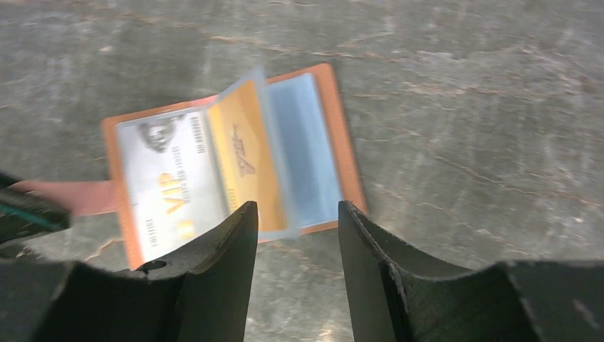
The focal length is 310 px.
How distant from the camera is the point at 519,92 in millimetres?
188

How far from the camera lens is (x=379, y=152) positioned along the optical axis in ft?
0.650

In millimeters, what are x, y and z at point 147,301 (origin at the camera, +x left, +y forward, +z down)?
(23, 47, 20)

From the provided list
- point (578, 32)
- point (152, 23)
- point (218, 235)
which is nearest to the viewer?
point (218, 235)

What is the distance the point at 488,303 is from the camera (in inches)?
1.47

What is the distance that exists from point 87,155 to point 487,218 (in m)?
0.278

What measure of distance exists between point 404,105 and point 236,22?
128 mm

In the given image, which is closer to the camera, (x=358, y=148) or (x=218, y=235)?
(x=218, y=235)

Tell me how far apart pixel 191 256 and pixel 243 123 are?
12.5cm

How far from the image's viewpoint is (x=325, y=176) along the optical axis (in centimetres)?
20.1

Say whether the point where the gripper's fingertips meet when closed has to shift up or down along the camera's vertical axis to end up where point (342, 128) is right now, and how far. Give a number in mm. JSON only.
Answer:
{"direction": "up", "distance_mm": 45}

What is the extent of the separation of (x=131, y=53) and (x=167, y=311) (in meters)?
0.226

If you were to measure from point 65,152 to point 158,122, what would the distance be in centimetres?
8.6

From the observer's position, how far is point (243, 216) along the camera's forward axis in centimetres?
11.7

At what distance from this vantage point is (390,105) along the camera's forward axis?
197 millimetres

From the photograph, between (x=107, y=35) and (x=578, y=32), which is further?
(x=107, y=35)

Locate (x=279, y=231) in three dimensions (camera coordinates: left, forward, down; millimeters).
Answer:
(12, 180, 34)

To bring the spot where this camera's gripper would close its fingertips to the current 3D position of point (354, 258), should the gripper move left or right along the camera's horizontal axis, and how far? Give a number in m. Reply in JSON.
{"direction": "right", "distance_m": 0.020}

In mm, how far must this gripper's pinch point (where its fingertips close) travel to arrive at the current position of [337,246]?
65

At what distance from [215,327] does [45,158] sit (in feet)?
0.771

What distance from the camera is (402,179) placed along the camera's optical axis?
19.6cm

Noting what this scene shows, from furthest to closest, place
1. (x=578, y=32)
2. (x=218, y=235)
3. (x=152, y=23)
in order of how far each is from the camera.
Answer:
1. (x=152, y=23)
2. (x=578, y=32)
3. (x=218, y=235)

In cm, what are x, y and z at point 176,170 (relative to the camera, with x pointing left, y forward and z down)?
(8.2, 20.2, -0.1)

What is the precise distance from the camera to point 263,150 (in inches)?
7.26

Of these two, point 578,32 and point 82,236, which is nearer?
point 578,32

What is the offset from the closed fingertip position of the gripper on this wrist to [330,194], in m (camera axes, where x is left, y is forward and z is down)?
(-0.020, 0.051, -0.003)

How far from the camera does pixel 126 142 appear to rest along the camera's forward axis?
0.657 ft
